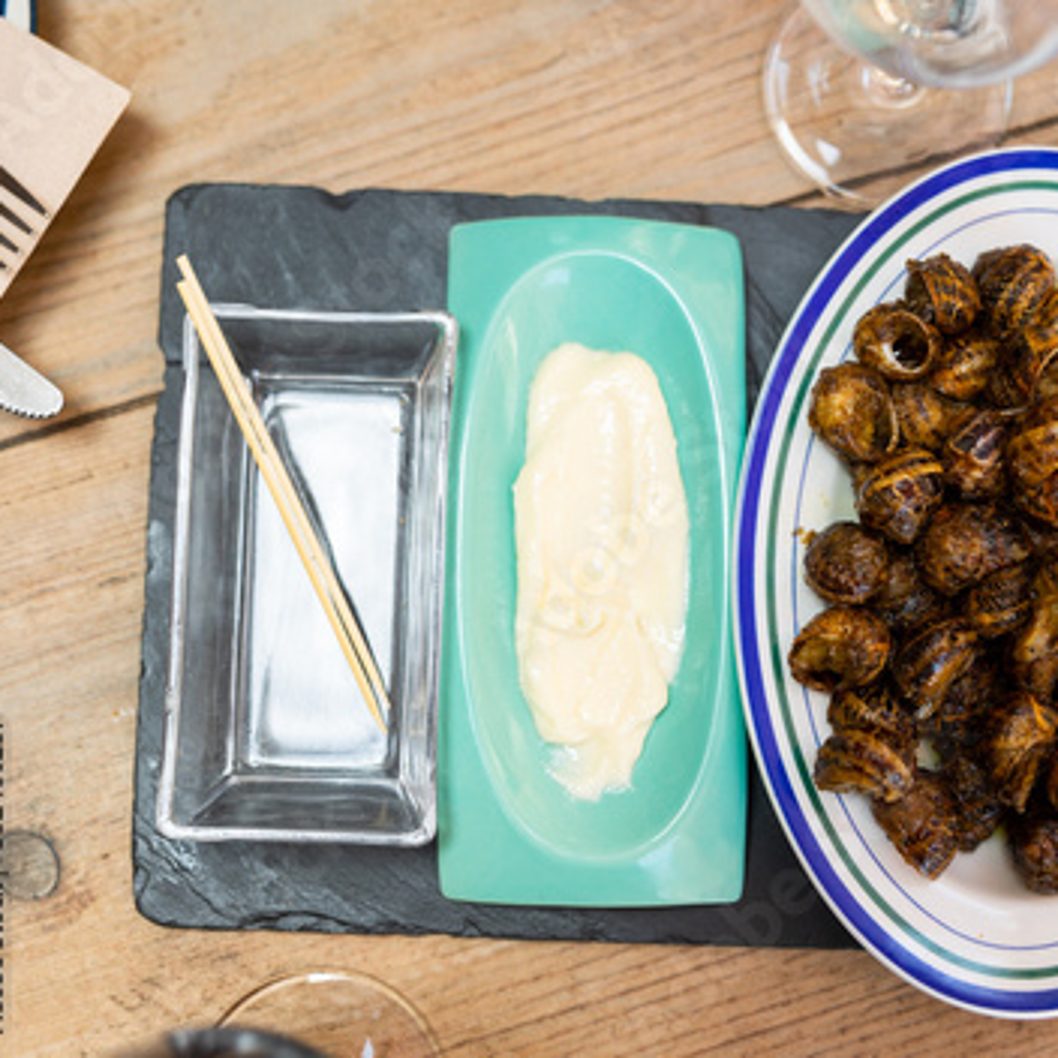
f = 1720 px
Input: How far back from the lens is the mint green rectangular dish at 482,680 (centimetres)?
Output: about 50.2 cm
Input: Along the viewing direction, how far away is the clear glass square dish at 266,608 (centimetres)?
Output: about 51.0 cm
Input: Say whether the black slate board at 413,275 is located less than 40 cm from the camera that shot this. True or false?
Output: false
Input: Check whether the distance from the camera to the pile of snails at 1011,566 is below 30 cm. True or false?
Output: false
